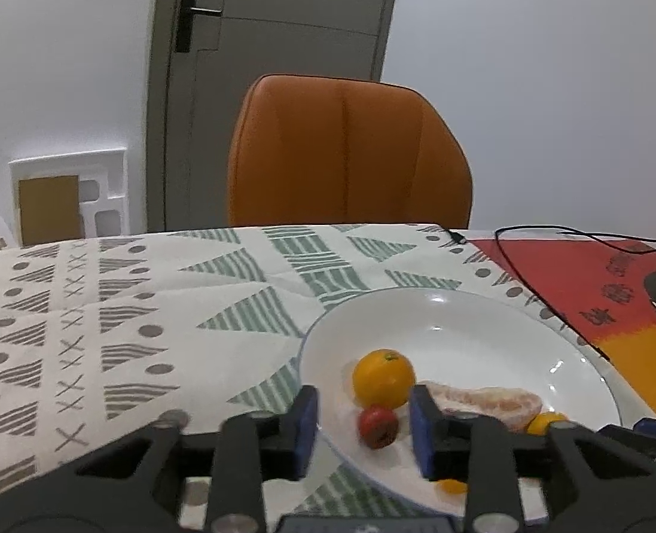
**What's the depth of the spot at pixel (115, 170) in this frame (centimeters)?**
About 145.4 centimeters.

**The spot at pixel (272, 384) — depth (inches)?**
The camera is 10.8 inches from the spot at pixel (272, 384).

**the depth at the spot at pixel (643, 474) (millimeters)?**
About 62 millimeters from the camera.

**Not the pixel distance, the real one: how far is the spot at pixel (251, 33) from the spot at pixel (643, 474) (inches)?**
roughly 65.3 inches

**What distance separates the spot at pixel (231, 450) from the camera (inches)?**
I'd say 3.3 inches.

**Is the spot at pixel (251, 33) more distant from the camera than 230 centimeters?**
no

